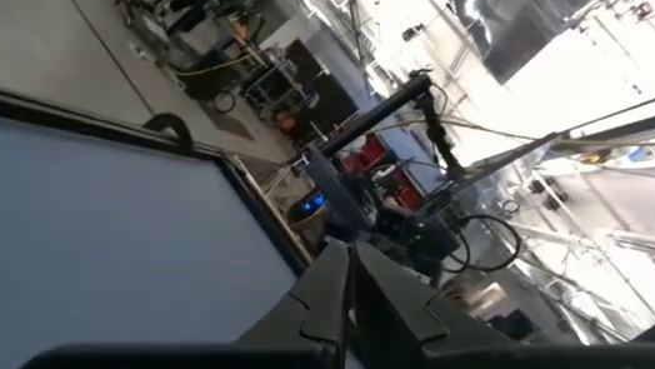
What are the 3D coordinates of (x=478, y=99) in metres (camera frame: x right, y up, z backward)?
(1.611, 0.913, -4.406)

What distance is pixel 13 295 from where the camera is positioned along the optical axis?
25.4 centimetres

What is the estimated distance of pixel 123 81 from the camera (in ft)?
10.53

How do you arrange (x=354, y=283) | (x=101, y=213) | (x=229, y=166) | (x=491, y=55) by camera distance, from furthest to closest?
(x=491, y=55) > (x=229, y=166) > (x=101, y=213) > (x=354, y=283)

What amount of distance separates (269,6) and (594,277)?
4.76 metres

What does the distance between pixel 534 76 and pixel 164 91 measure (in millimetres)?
3484

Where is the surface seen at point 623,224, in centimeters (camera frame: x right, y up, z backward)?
(302.4, -41.0, -421.1)

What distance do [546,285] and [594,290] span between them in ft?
1.46

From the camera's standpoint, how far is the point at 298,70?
492.9 cm

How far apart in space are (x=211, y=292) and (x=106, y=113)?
2.57 m

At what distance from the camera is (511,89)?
13.281ft

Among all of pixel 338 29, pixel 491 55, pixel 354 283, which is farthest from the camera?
pixel 338 29

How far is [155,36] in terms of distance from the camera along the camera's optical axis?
14.859 ft

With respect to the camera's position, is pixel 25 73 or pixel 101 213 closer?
pixel 101 213

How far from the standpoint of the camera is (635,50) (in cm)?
289.9

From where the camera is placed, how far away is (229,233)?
0.63 m

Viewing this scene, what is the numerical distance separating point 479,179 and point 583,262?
420.2 cm

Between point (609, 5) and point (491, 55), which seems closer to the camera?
point (609, 5)

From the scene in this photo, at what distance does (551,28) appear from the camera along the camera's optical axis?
317.0cm

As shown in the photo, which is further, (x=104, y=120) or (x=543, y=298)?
(x=543, y=298)

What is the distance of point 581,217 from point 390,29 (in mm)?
2933

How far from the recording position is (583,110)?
3480 millimetres

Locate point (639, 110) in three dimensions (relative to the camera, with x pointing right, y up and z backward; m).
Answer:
(2.188, 0.518, -2.901)
